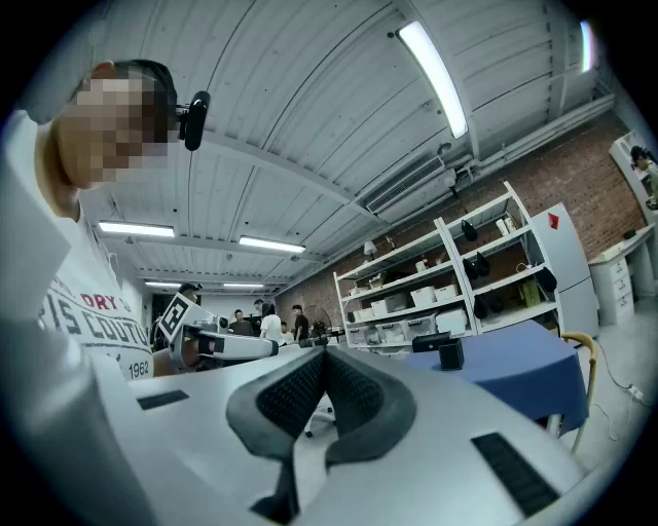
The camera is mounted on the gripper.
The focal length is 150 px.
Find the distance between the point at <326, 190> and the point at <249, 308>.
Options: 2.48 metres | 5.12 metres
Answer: 5.12 metres
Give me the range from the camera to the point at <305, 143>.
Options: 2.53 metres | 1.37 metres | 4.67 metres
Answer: 1.37 metres
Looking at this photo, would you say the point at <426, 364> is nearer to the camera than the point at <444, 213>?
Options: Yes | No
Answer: Yes
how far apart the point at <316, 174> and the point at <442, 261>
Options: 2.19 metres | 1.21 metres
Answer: 2.19 metres
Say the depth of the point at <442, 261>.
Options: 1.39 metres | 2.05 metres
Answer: 2.05 metres
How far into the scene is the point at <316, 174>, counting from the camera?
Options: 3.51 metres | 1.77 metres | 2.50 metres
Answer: 1.77 metres
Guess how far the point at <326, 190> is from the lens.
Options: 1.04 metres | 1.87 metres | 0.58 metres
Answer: 1.87 metres
